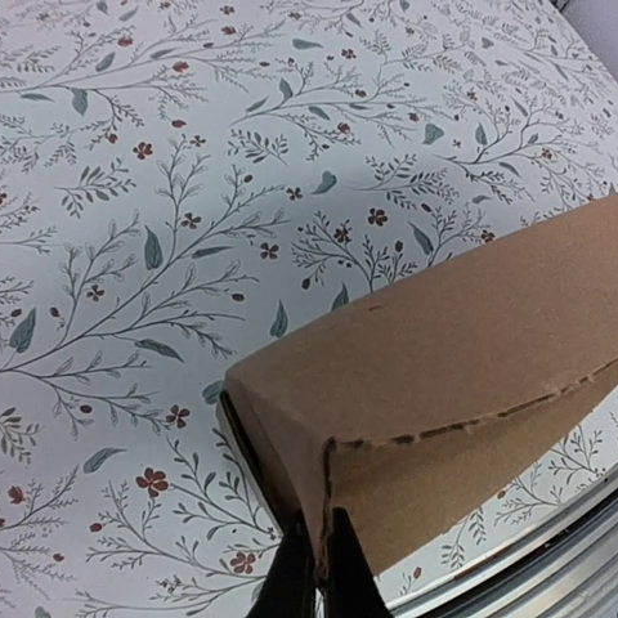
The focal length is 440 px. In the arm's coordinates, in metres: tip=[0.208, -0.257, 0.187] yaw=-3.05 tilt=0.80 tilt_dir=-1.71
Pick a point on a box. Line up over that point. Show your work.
Box: pixel (589, 282)
Going straight down, the gripper lands at: (251, 477)
Error right in the image ≈ 0.081 m
Error up in the image ≈ 0.064 m
Image right, in the arm's axes = (cos(yaw), sin(yaw)) = (cos(-3.05), sin(-3.05)) = (-0.996, -0.091)
Image up, in the arm's axes = (-sin(yaw), cos(yaw)) = (0.091, -0.996)
Move = error right * image right + error up * image up = 0.081 * (-0.996, -0.091) + 0.064 * (0.091, -0.996) = (-0.075, -0.071) m
New position = tip + move = (0.208, -0.257) + (-0.075, -0.071) = (0.133, -0.328) m
Length of the move = sqrt((-0.075)^2 + (-0.071)^2) = 0.103 m
Lined up already (within 0.02 m)? 0.103 >= 0.02, so no
